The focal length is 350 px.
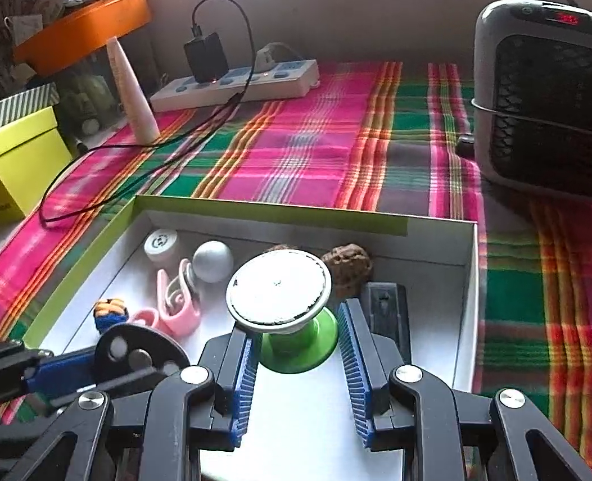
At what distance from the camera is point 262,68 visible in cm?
41.5

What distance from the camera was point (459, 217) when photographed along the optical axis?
0.209 meters

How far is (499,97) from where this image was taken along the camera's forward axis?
6.72 inches

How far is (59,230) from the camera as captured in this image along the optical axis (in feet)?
1.031

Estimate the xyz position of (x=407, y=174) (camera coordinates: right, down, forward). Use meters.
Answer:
(0.085, -0.050, 0.252)

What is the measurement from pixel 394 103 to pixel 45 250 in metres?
0.403

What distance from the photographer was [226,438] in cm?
6.9

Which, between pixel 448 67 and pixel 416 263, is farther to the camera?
pixel 448 67

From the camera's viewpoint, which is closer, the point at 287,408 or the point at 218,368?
the point at 218,368

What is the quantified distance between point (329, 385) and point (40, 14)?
64.2 centimetres

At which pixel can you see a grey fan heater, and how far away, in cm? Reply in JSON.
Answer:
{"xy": [558, 108], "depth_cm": 15.0}

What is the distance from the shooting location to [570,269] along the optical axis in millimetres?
160

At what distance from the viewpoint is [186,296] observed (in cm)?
19.0

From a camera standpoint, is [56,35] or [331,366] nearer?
[331,366]

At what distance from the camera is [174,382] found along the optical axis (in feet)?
0.251

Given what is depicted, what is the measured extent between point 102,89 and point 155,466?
23.50 inches

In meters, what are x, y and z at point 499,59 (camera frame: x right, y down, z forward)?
(0.119, -0.104, 0.156)

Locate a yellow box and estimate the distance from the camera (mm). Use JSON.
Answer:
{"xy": [1, 172], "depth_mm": 320}

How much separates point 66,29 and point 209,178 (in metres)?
0.390
